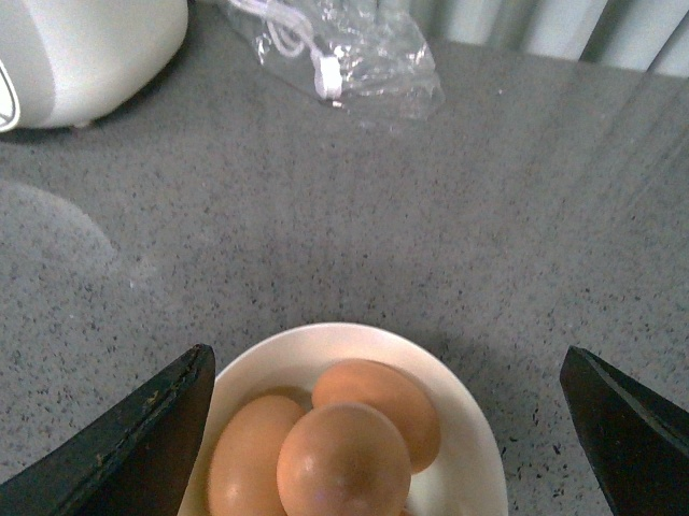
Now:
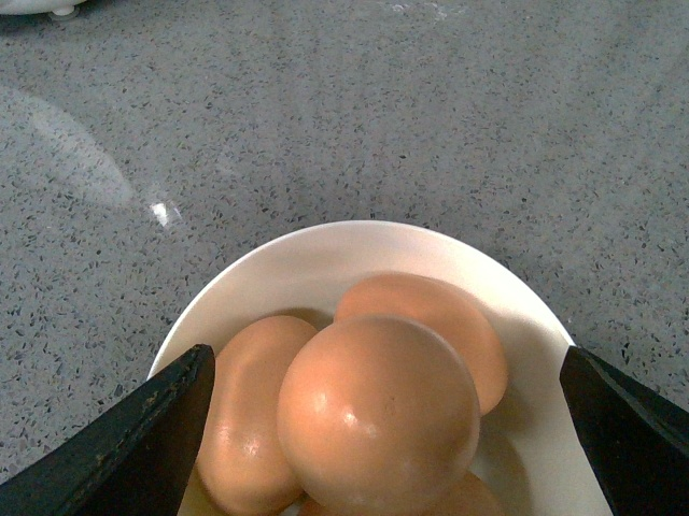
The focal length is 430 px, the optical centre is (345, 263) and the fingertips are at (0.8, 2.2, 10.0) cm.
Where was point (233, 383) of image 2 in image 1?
[240, 452]
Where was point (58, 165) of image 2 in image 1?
[78, 261]
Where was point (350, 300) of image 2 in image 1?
[324, 385]
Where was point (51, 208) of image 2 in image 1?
[73, 298]
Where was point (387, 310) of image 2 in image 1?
[352, 391]
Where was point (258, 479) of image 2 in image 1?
out of view
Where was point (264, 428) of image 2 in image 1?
[265, 485]
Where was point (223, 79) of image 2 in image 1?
[218, 186]
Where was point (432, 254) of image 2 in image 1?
[388, 348]
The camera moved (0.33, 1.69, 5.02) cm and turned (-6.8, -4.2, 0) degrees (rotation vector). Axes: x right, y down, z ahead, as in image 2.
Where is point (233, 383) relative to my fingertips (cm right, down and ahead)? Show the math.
Same point in image 1: (240, 452)
Lens distortion: small
Corrected for the turn = (240, 452) rotated by (6.8, 4.2, 0) degrees = (277, 392)
Disparity in x = 277 - 233 = 44 px
Pixels from centre = 277 - 345 = -68 px
Depth = (focal length * move right - pixels from centre * move ahead) / disparity = (430 * 0.33 - (-68) * 5.02) / 44 = (141.9 - (-341.36)) / 44 = 483.26 / 44 = 11.0 cm
Right of the camera = (x - centre x) * depth / focal length = (233 - 345) * 11.0 / 430 = -2.9 cm
Down from the camera = (y - centre y) * depth / focal length = (383 - 263) * 11.0 / 430 = 3.1 cm
Offset = (right, down, depth) - fingertips = (-2.9, 3.1, 11.0) - (0.8, 2.2, 10.0) = (-3.7, 0.9, 1.0) cm
Would the fingertips close on that exact spot? maybe
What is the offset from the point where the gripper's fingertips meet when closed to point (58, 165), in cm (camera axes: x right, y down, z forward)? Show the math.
Same point in image 1: (78, 261)
Lens distortion: small
Corrected for the turn = (78, 261) rotated by (6.8, 4.2, 0) degrees = (118, 211)
Disparity in x = 118 - 58 = 60 px
Pixels from centre = 118 - 345 = -227 px
Depth = (focal length * move right - pixels from centre * move ahead) / disparity = (430 * 0.33 - (-227) * 5.02) / 60 = (141.9 - (-1139.54)) / 60 = 1281.44 / 60 = 21.4 cm
Right of the camera: about -14.5 cm
Down from the camera: about -4.9 cm
Offset = (right, down, depth) - fingertips = (-14.5, -4.9, 21.4) - (0.8, 2.2, 10.0) = (-15.3, -7.1, 11.4) cm
Would the fingertips close on that exact spot? no
